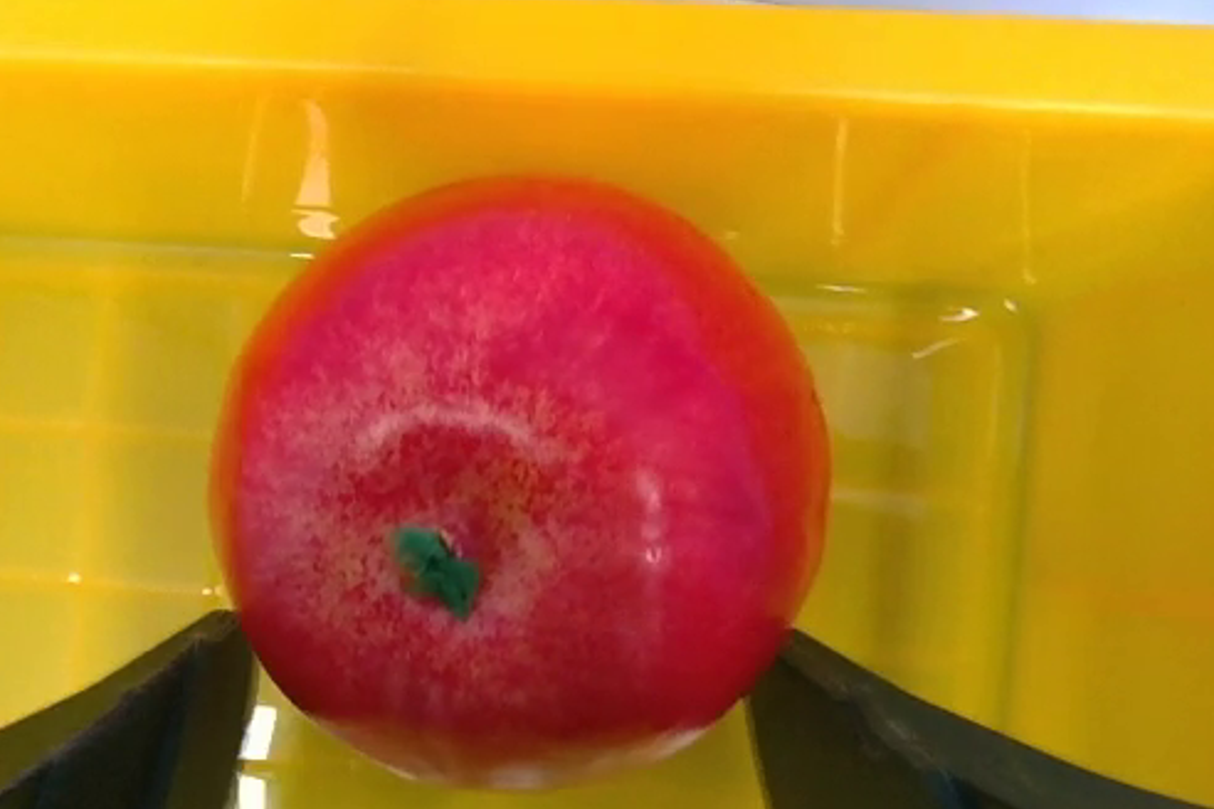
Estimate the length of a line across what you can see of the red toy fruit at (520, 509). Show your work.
Real span: about 7.1 cm
Edge pixels: (520, 181), (520, 783)
Span in pixels = 783 - 181 = 602 px
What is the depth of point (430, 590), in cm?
10.4
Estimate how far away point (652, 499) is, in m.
0.10
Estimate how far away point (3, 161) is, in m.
0.14
